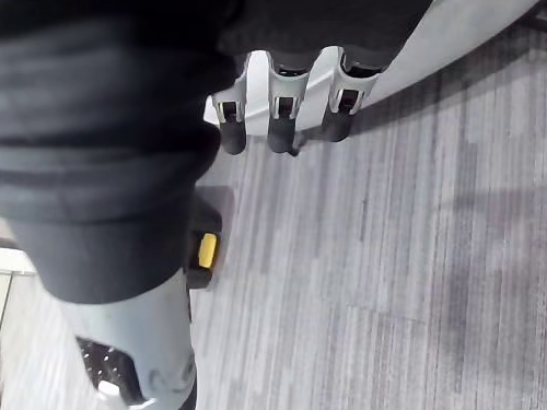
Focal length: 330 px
Input: please estimate depth for the spot at (411, 117)
Output: About 74.0 cm
Input: whether the spot at (514, 277) is farther from the viewer than the spot at (286, 337)
(yes/no)
Output: No
Input: Check: the spot at (522, 135) nearer than 30 cm to camera? (yes/no)
Output: No
Input: Report the depth value at the spot at (293, 293).
Output: About 88.2 cm
